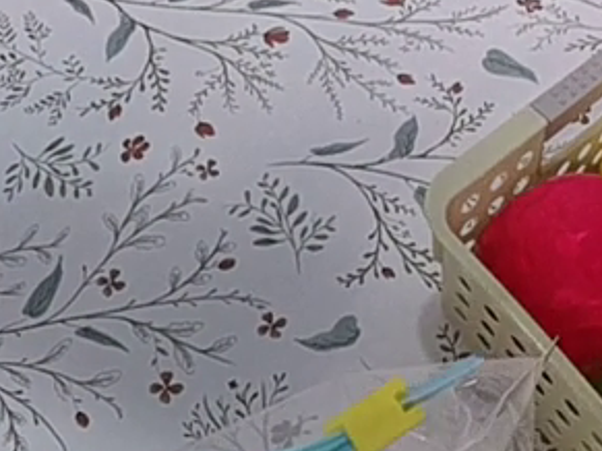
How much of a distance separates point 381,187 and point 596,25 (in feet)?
0.561

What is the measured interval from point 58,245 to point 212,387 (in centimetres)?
11.6

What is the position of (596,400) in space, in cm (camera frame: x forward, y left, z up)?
(20.0, -9.2, -5.1)

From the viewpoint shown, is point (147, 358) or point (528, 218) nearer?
point (528, 218)

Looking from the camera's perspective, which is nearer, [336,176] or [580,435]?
[580,435]

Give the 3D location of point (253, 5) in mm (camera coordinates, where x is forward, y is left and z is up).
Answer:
(416, 26, 134)

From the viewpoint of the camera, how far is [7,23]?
44.5cm

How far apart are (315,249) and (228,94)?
4.27 inches

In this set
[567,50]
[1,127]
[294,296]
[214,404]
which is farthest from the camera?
[1,127]

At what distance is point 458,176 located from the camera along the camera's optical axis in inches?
9.58

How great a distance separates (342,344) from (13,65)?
11.07 inches

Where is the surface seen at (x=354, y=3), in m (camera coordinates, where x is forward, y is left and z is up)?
(0.407, -0.034, 0.132)

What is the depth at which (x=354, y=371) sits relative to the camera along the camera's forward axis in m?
0.296

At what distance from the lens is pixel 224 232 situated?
13.37 inches

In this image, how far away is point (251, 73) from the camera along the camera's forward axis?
15.29 inches

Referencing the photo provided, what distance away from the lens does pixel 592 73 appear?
10.17 inches

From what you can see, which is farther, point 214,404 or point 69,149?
point 69,149

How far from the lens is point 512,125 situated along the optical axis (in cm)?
25.2

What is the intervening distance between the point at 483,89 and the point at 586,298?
166mm

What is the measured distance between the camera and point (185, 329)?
1.040 feet

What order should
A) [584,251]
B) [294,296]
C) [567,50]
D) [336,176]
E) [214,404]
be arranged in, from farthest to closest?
[567,50] > [336,176] > [294,296] > [214,404] > [584,251]

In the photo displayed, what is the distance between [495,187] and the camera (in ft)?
0.844

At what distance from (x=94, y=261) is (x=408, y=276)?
0.503 ft
